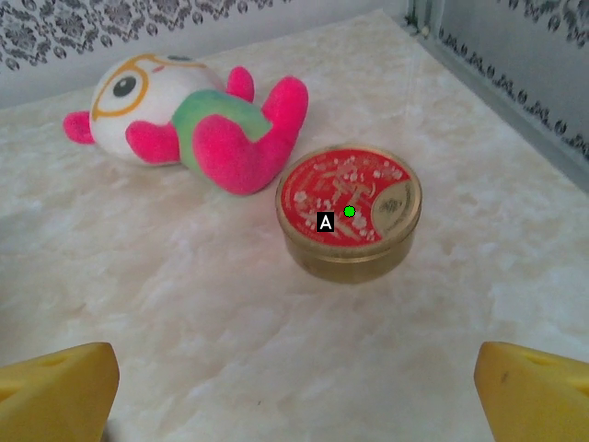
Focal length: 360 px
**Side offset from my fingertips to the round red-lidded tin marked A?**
Right: 3.6cm.

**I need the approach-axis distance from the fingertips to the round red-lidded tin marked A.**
14.5cm.

